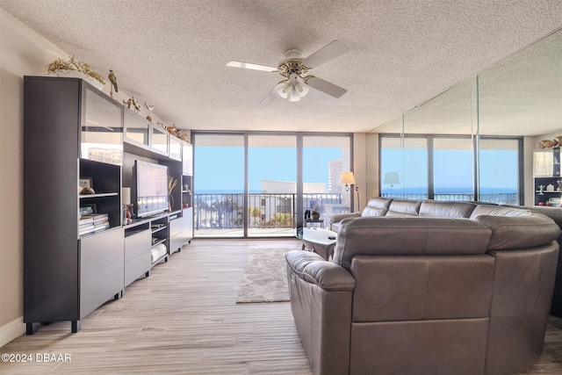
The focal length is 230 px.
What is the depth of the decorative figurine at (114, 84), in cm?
225.0
